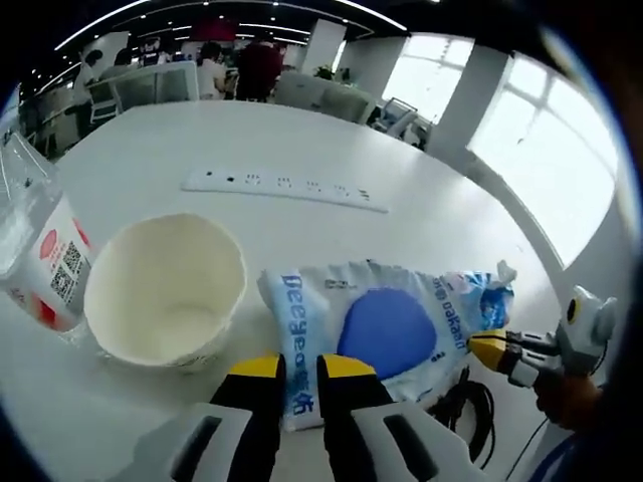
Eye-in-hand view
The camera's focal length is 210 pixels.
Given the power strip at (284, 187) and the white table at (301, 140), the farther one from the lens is the white table.
